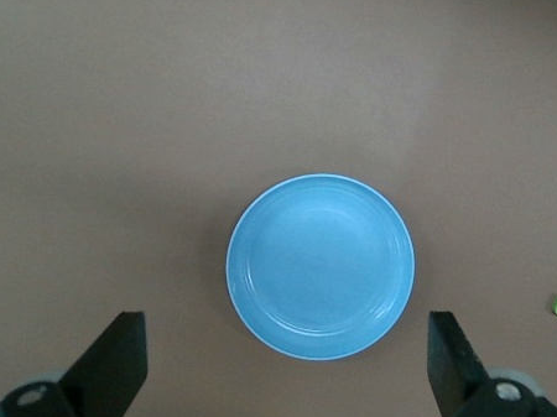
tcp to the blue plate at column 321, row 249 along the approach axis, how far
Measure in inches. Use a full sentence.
Depth-wise, along the approach, the blue plate at column 321, row 249 lies in front of the fingers by 13.8 inches.
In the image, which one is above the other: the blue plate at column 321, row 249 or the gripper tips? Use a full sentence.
In the image, the blue plate at column 321, row 249 is above the gripper tips.
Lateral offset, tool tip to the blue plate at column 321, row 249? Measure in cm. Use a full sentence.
To line the gripper up with the blue plate at column 321, row 249, it needs to move 1.3 centimetres right.
